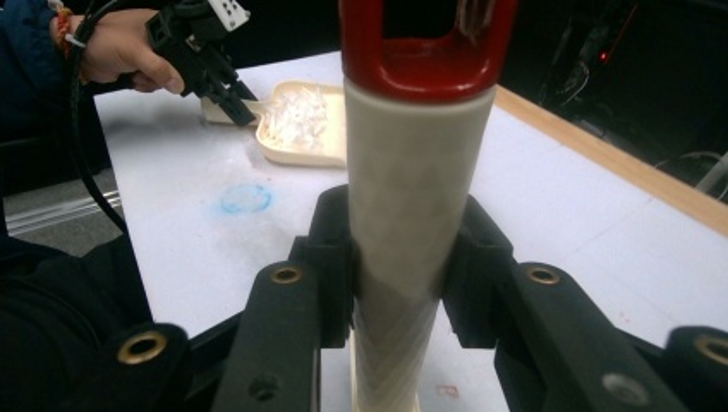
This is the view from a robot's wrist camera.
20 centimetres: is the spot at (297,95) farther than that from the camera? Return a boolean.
True
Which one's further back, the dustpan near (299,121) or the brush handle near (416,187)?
The dustpan
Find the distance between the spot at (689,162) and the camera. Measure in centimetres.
146.5 centimetres
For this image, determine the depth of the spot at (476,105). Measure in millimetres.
62 millimetres
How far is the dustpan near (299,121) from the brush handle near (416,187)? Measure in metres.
0.387 metres
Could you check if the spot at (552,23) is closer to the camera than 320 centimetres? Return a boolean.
True
